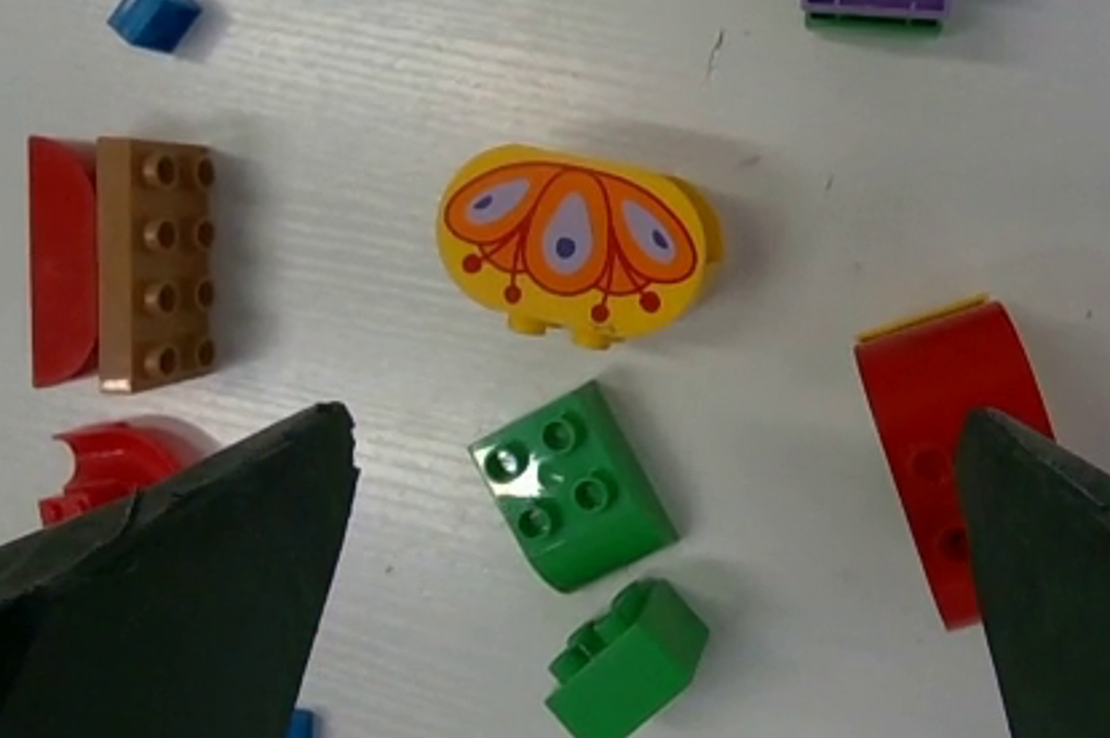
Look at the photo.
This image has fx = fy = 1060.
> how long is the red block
My estimate is 6 cm.
